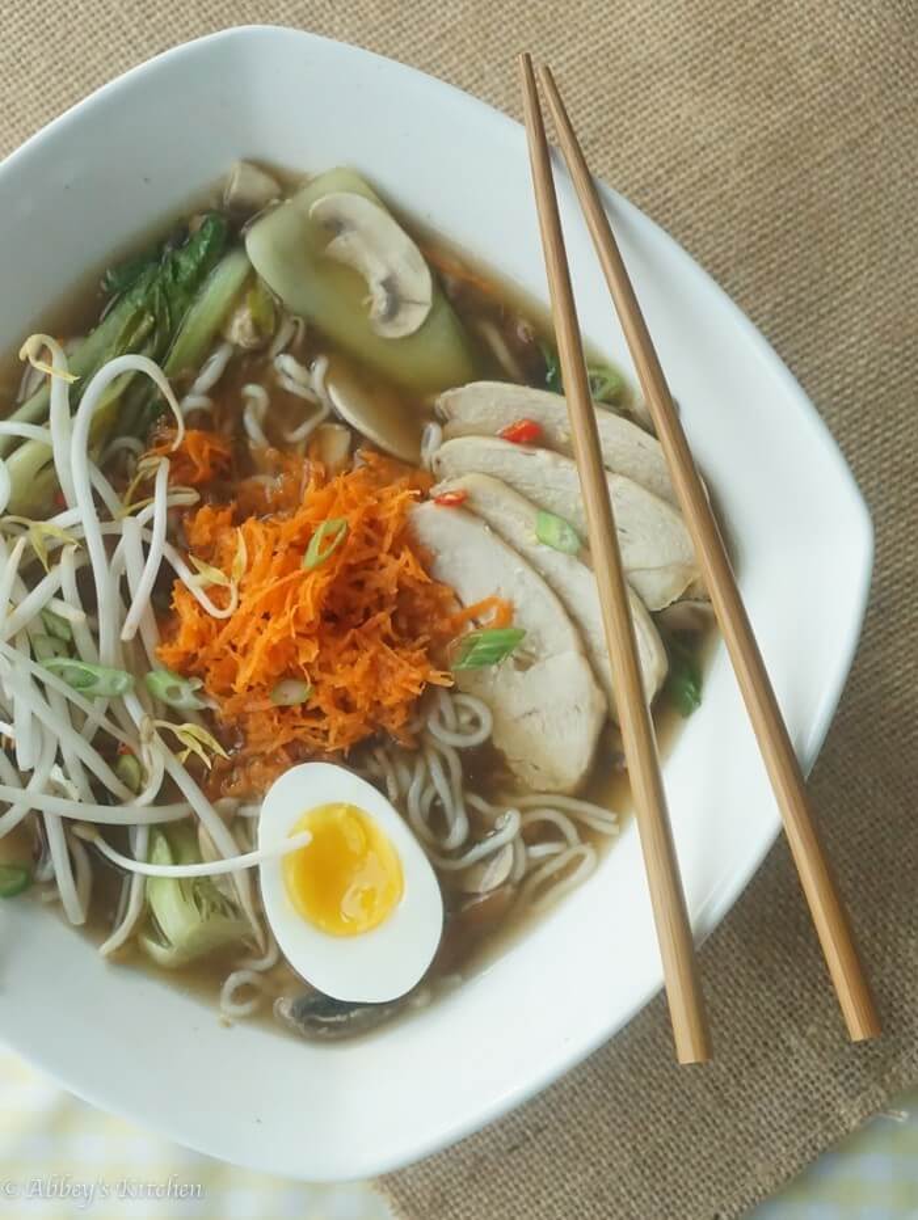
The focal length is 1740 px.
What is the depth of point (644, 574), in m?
0.406
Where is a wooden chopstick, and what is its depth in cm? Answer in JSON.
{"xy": [615, 621], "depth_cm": 36.3}
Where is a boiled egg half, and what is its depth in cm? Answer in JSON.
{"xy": [348, 886], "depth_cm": 40.2}
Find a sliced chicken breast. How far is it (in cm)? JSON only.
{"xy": [538, 667], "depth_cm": 41.3}
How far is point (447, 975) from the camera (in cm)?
41.0
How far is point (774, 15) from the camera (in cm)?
42.6
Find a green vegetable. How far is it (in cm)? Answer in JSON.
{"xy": [348, 295], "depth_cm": 41.8}
